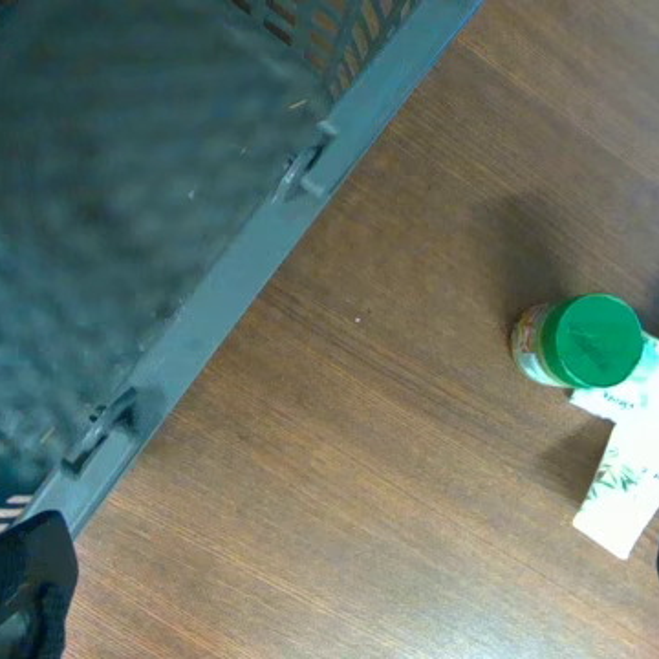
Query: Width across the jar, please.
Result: 60 millimeters
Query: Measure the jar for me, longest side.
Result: 95 millimeters
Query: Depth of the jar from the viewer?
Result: 406 millimeters
